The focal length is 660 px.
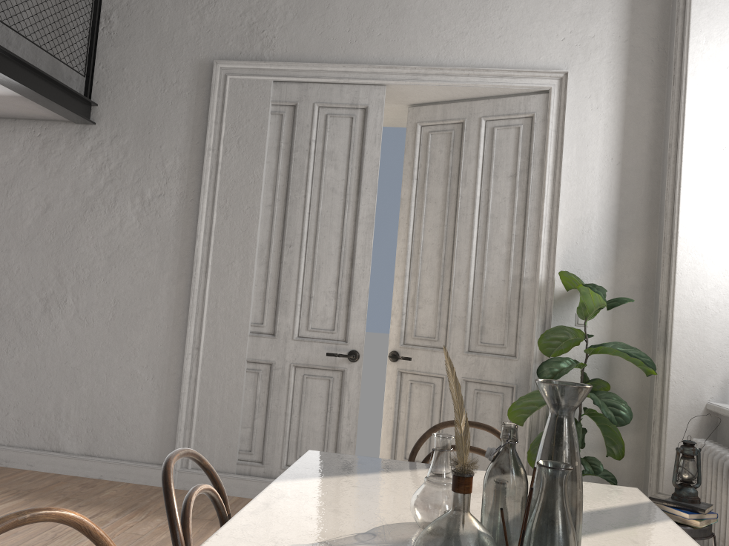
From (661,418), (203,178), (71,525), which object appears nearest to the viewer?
(71,525)

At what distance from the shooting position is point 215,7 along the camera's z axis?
463cm

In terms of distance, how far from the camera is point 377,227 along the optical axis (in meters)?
45.8

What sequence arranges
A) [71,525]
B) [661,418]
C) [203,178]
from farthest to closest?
[203,178], [661,418], [71,525]

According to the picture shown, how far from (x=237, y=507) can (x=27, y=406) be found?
1.72 meters

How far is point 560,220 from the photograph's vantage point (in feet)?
13.8

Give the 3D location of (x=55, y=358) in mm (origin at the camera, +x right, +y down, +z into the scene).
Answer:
(-2159, 602, 4600)

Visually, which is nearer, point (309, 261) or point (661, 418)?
point (661, 418)

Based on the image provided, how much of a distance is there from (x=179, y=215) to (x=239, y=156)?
581 millimetres

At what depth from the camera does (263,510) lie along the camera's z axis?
1.58 meters

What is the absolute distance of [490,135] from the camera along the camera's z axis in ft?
14.7

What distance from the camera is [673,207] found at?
12.6 ft

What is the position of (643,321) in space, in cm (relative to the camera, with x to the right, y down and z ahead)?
(173, 30, 408)

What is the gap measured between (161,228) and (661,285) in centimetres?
325

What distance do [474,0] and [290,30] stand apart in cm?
126

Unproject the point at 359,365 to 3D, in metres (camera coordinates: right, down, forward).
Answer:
(-0.03, 0.61, 4.32)

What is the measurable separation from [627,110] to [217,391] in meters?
3.24

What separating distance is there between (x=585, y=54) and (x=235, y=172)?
96.0 inches

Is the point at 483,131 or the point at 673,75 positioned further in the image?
the point at 483,131

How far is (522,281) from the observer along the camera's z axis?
13.9 feet

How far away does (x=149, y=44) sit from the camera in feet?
15.3

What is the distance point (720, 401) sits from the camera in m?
3.65
